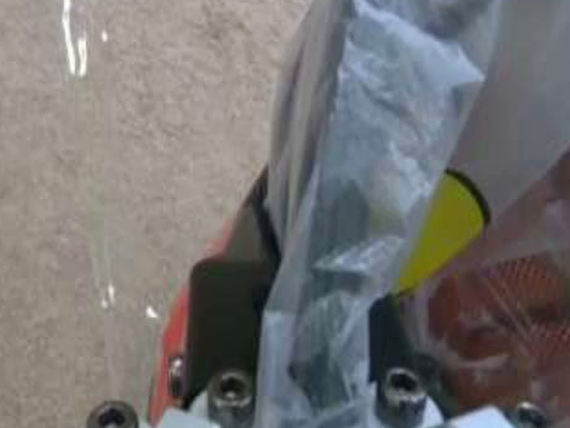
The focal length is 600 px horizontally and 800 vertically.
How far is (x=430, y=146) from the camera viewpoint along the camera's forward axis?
0.10 m

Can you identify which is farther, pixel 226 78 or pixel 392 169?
pixel 226 78

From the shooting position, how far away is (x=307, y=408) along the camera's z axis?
0.09 metres

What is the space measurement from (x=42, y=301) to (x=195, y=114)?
15.8 cm

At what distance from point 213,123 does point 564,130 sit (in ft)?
1.13

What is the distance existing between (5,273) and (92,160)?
0.288 feet

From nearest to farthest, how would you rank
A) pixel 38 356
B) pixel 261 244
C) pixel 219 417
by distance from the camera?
pixel 219 417, pixel 261 244, pixel 38 356

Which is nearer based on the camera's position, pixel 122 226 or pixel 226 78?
pixel 122 226

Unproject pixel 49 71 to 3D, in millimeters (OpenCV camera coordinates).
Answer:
(-180, -82, 445)

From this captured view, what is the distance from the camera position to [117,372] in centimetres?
38.7

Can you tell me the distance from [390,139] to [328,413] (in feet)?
0.11

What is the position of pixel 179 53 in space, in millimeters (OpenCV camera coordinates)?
(-85, -96, 479)

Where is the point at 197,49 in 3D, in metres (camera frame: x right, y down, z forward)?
(-0.071, -0.099, 0.484)

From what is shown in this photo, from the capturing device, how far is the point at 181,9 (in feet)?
1.62

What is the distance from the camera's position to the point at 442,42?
10.1 centimetres

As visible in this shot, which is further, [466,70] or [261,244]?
[261,244]

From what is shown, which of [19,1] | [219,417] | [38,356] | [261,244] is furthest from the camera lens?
[19,1]

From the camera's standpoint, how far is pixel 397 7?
0.10 meters

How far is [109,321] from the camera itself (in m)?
0.40

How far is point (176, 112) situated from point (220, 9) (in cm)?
8.6

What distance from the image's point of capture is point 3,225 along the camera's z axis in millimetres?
399

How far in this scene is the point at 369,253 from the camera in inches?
3.87
